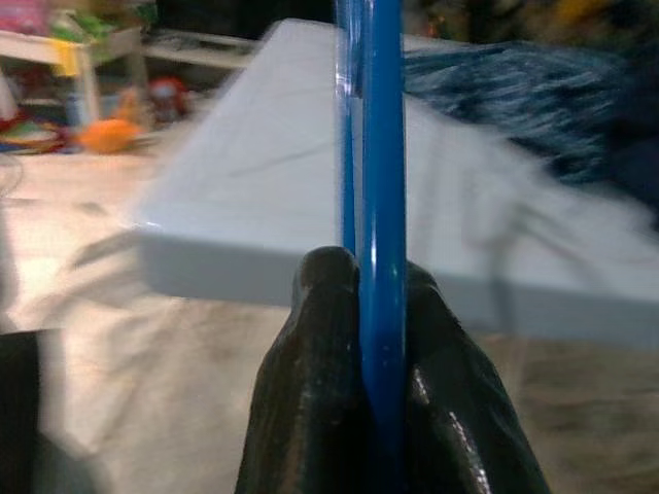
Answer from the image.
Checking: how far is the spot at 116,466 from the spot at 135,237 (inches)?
31.8
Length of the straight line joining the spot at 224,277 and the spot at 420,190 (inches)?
6.1
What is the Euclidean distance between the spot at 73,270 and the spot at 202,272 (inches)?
46.6
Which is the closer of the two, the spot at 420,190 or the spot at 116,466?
spot at 420,190
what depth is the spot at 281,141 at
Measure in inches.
12.8
